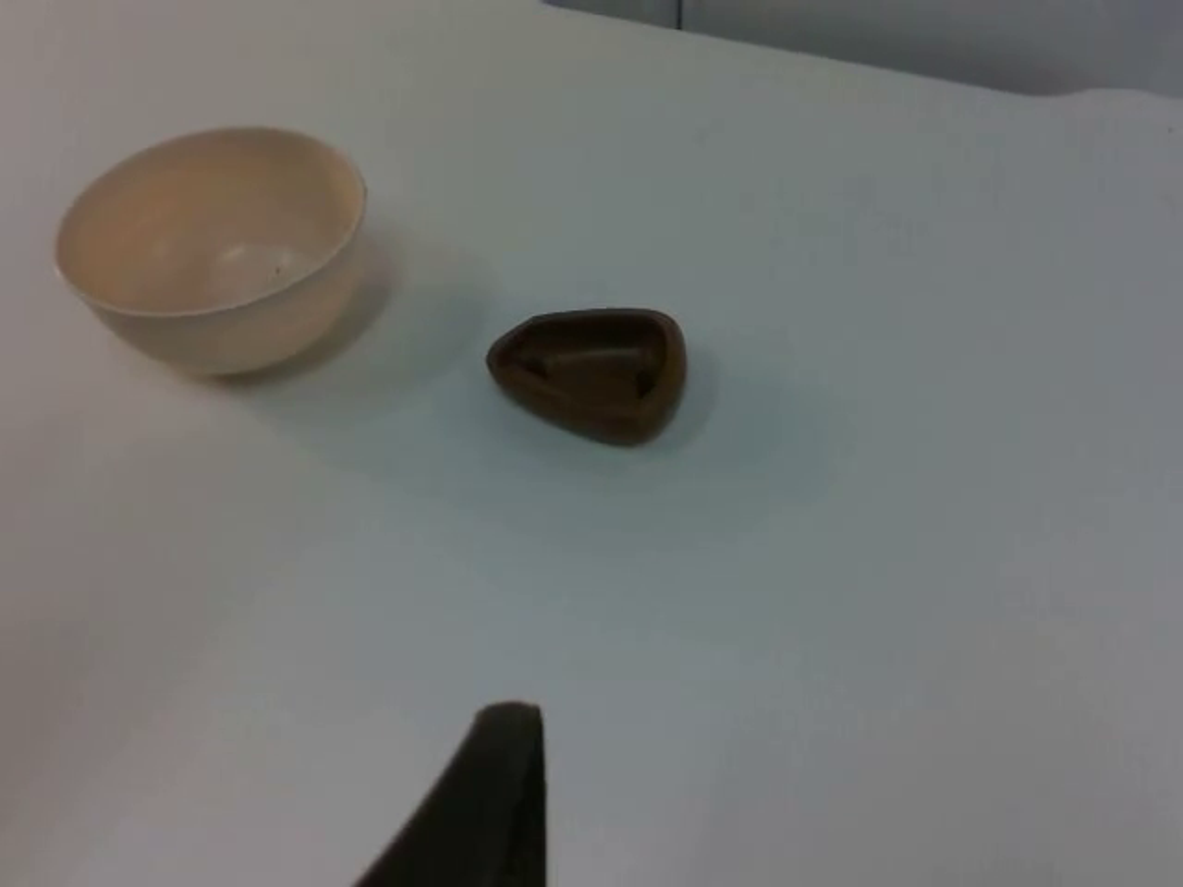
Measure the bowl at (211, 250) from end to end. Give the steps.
Real size ≈ 13.9 cm
Endpoints: (56, 251), (355, 251)
Size in pixels = 355 - 56 = 299 px
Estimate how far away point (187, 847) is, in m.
0.403
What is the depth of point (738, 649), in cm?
44.2
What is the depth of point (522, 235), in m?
0.627
